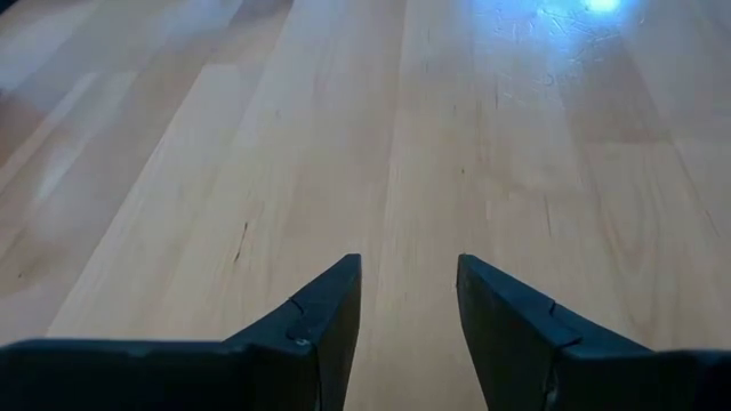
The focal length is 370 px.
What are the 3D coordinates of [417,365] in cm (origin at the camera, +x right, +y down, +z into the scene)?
(1.8, 5.7, 13.4)

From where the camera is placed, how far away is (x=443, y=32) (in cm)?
25.7

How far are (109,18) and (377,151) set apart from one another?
0.941 ft

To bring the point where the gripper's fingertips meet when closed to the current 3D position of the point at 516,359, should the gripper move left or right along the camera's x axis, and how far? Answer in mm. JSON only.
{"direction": "right", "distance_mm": 16}

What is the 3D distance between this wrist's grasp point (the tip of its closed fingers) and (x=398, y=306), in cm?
4.2

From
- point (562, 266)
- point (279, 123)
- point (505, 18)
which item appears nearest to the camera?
point (562, 266)

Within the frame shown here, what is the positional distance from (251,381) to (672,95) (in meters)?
0.258

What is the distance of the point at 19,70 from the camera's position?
0.275 meters

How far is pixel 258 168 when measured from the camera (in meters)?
0.197

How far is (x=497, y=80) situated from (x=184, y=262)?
199mm

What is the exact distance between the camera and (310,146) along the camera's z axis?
0.203m

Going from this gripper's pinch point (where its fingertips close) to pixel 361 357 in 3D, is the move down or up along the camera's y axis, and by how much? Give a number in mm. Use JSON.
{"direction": "down", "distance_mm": 36}

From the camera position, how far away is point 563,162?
0.182 meters

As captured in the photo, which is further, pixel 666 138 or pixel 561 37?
pixel 561 37

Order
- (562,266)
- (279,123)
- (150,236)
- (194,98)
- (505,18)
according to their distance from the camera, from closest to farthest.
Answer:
(562,266)
(150,236)
(279,123)
(194,98)
(505,18)

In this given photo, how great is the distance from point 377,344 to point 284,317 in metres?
0.080

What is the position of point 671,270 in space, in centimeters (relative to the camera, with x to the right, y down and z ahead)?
(12.1, 2.4, 14.6)

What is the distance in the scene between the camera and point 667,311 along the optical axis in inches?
5.41

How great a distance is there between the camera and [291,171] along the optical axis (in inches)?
7.63

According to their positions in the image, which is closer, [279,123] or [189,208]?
[189,208]

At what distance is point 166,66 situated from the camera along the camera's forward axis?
262 millimetres

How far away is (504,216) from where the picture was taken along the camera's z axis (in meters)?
0.167

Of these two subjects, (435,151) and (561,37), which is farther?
(561,37)

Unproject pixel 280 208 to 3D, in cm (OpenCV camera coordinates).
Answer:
(-4.3, 0.0, 18.0)

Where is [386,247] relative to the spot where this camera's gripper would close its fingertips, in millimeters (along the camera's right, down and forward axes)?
(-2, -2, 54)

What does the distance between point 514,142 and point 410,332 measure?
114 millimetres

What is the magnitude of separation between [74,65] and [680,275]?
1.278 feet
